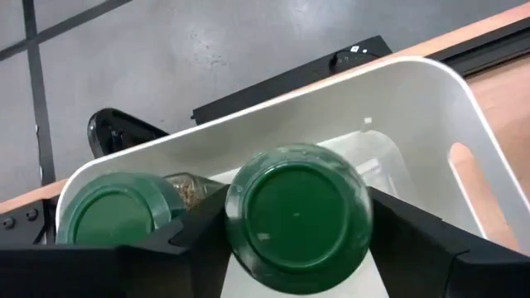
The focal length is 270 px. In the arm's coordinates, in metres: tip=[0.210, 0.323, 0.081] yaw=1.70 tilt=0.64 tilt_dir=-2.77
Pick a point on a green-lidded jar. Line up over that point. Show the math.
Green-lidded jar: at (298, 217)
Where the gripper would land: (292, 198)
Gap right in the picture ≈ 0.004 m
Gap up in the picture ≈ -0.009 m
Picture right, in the arm's axes = (cos(yaw), sin(yaw)) = (cos(1.70), sin(1.70)) = (-0.129, 0.992)
Picture up, in the arm's axes = (-sin(yaw), cos(yaw)) = (-0.992, -0.129)
Move = gap right × picture right + gap up × picture up = 0.004 × (-0.129, 0.992) + (-0.009) × (-0.992, -0.129) = (0.008, 0.005) m
Target = tip + move = (0.210, 0.323) + (0.008, 0.005) = (0.218, 0.328) m
Length of the move = √(0.008² + 0.005²) = 0.009 m
Lined up before the move (within 0.02 m)? 0.009 < 0.02, so yes
